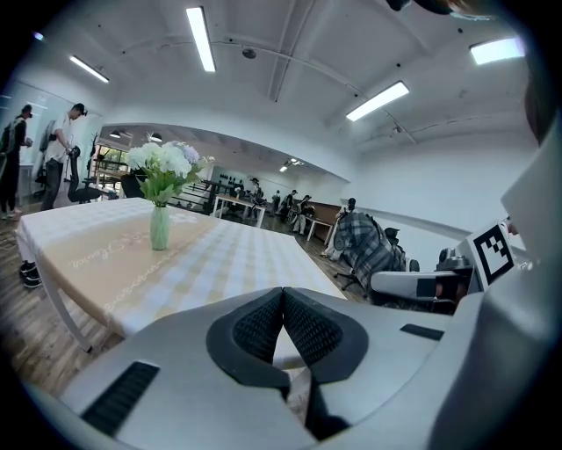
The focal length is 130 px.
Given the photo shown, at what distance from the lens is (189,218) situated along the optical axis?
1090 mm

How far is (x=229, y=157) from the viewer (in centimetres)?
627.8

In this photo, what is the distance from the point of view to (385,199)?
12.723 feet

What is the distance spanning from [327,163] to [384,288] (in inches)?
221.58

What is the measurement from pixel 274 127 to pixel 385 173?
170.75 inches

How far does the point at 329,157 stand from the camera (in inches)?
189.74

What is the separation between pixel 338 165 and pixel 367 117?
215.8cm

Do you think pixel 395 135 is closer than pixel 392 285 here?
No

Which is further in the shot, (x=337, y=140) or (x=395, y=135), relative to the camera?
(x=337, y=140)

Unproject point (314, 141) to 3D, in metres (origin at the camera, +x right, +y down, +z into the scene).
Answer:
(1.174, -3.189, 4.514)

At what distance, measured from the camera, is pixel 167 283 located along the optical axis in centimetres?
36.2

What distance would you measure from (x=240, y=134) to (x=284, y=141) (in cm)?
158.9

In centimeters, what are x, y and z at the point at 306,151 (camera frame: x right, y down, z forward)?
(85.9, -277.7, 457.9)

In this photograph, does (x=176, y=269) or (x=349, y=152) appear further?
(x=349, y=152)

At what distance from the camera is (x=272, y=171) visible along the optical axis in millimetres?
7064

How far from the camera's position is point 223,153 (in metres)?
6.117

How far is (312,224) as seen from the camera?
663.8 cm

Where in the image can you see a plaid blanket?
(364,250)
